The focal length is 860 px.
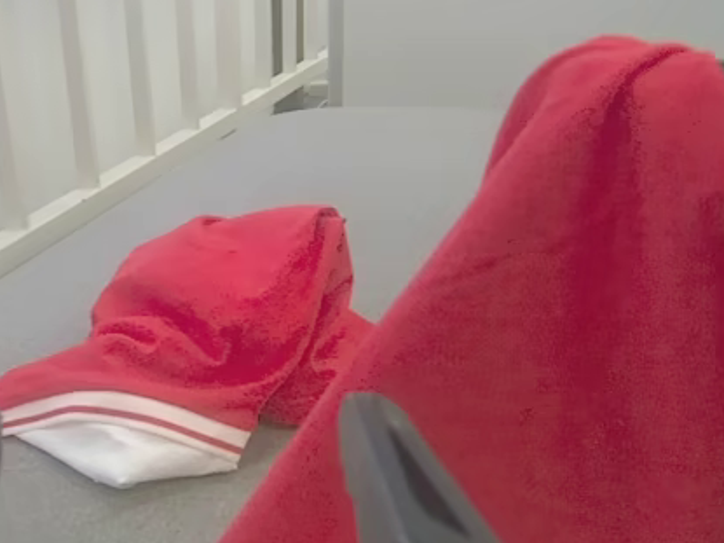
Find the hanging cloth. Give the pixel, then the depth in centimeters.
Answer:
(637, 430), 16.7 centimeters

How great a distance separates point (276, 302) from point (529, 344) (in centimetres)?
28.8

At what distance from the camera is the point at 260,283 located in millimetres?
448

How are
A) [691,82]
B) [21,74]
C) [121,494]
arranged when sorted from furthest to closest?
[21,74], [121,494], [691,82]

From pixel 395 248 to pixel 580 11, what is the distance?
81.3 cm

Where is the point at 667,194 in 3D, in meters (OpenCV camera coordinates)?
(0.052, -0.013, 0.161)

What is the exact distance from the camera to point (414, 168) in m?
0.94

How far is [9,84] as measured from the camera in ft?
3.39

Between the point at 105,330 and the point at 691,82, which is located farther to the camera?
the point at 105,330

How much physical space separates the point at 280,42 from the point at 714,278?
1721 millimetres

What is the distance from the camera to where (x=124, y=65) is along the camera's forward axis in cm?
130.0

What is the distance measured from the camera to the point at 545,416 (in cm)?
16.8

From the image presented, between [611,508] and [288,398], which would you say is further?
[288,398]

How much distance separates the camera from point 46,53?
3.664 ft

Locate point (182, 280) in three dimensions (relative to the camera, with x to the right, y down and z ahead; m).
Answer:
(-0.096, 0.004, 0.457)

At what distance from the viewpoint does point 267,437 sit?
1.499 ft

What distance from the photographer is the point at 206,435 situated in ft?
1.40

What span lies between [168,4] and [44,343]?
0.95m
